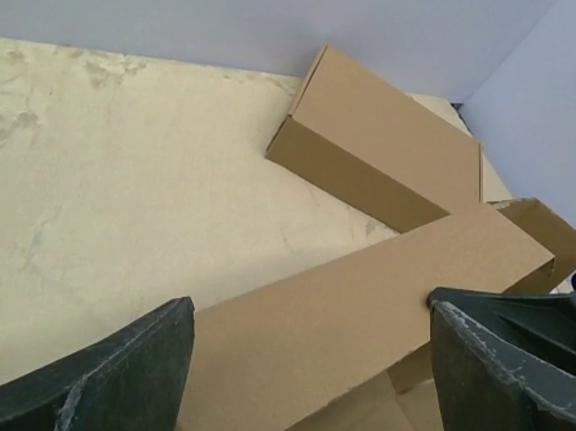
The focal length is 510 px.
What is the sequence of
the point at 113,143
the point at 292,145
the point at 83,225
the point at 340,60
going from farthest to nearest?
the point at 340,60 → the point at 292,145 → the point at 113,143 → the point at 83,225

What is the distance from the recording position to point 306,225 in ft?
1.775

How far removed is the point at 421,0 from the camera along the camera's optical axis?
0.666 metres

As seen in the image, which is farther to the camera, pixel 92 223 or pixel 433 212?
pixel 433 212

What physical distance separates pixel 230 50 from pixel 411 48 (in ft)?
0.922

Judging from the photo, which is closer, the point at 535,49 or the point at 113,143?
the point at 113,143

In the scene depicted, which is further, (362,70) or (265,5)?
(362,70)

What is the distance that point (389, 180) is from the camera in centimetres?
55.6

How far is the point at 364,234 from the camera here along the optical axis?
0.572m

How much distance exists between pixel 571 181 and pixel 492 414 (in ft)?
2.566

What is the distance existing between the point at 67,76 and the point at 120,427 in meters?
0.491

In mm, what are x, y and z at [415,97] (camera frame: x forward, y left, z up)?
(825, -212, 196)

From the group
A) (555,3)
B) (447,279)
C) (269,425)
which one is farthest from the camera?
(555,3)

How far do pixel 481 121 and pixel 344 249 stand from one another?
0.494m

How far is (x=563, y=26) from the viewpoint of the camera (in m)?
0.754

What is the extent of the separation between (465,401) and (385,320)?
0.123m

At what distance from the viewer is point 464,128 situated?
84.7cm

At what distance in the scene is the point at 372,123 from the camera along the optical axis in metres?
0.599

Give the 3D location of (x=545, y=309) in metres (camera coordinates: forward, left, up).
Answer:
(0.256, -0.138, -0.050)

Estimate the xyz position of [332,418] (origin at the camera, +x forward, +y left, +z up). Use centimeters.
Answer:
(41.8, -3.8, -17.2)

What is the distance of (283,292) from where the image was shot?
0.736ft

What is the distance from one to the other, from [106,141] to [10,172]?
8.9 centimetres

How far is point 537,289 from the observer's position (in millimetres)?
383
